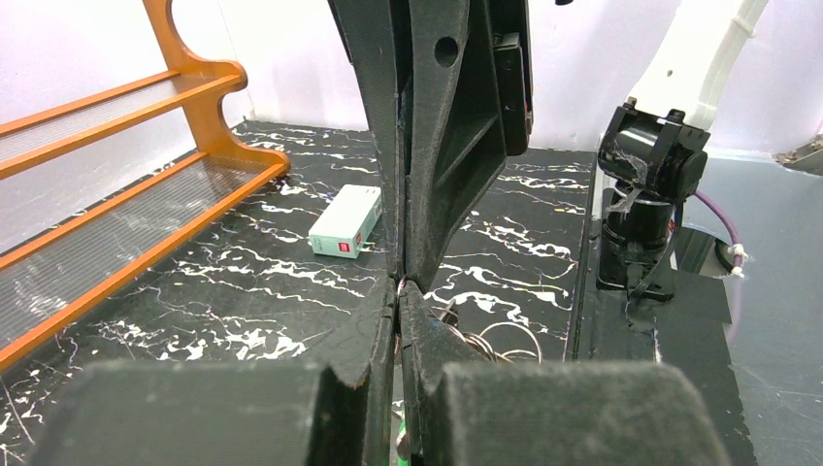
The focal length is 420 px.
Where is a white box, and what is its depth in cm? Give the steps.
Pixel: (341, 230)
Edge pixels: (326, 208), (370, 233)
Size in the image = √((370 − 326)² + (233 − 208)²) = 51 px
Physical size ≈ 6.3 cm
Depth = focal length × physical size ÷ size in the image = 420 × 6.3 ÷ 51 = 51.9 cm
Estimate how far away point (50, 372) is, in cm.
38.1
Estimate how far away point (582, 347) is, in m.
0.368
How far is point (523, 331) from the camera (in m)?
0.384
